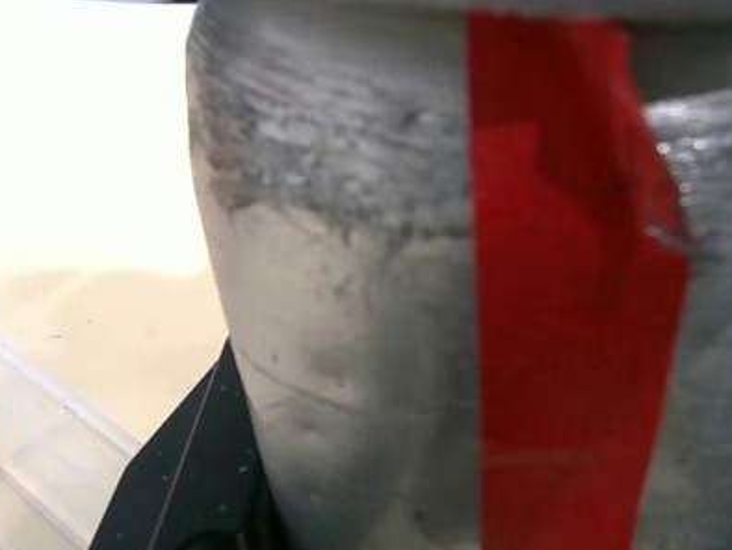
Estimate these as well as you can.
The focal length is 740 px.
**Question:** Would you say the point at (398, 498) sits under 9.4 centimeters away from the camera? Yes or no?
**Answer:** yes

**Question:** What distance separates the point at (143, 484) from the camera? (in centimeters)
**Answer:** Somewhere near 6.5 centimeters.

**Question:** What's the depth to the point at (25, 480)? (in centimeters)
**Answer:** The camera is 24.3 centimeters from the point at (25, 480).

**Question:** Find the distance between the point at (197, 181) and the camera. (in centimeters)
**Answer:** The camera is 5.9 centimeters from the point at (197, 181).

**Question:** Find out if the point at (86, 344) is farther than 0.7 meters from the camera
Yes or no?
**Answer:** no

